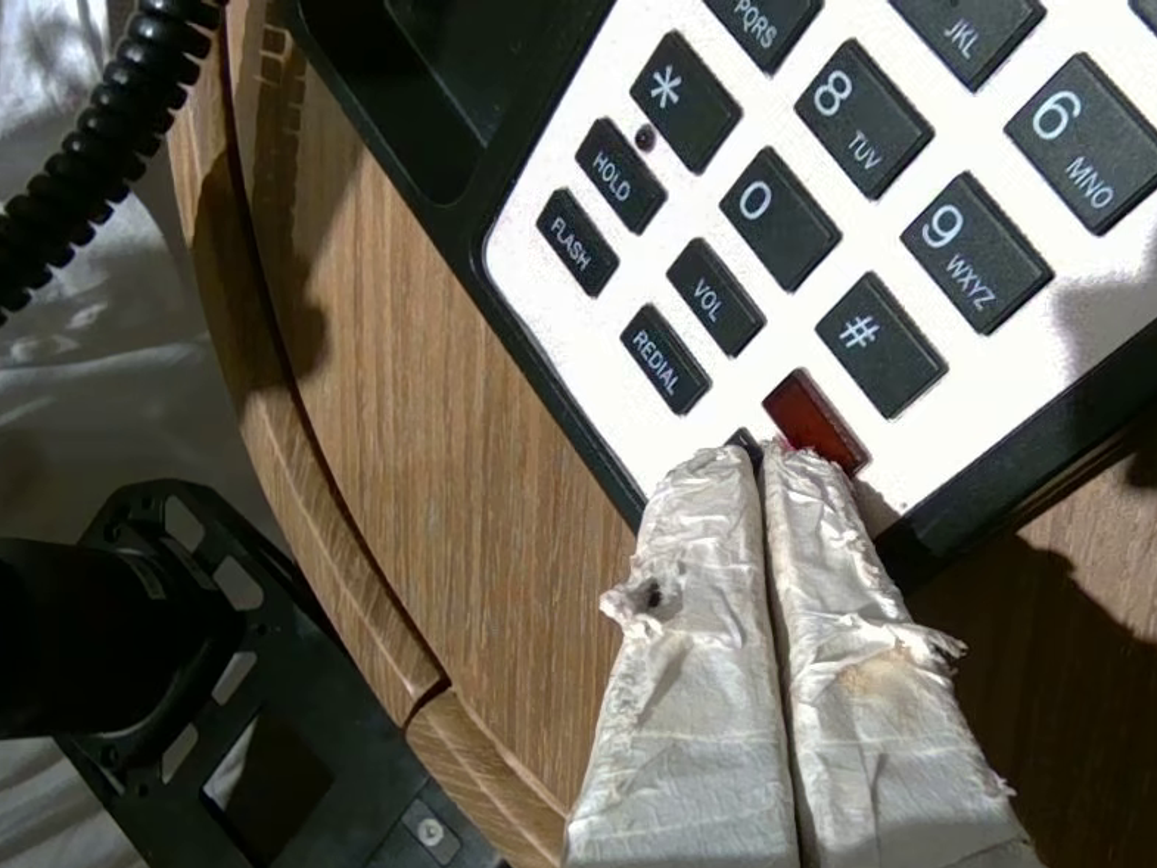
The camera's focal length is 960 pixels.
Q1. What length does the small black key located at 1104,159 have in centimeters? Leave out the unit.
A1. 1.7

Q2. Would you say the red button or the small black key located at 1104,159 is farther from the camera?
A2. red button

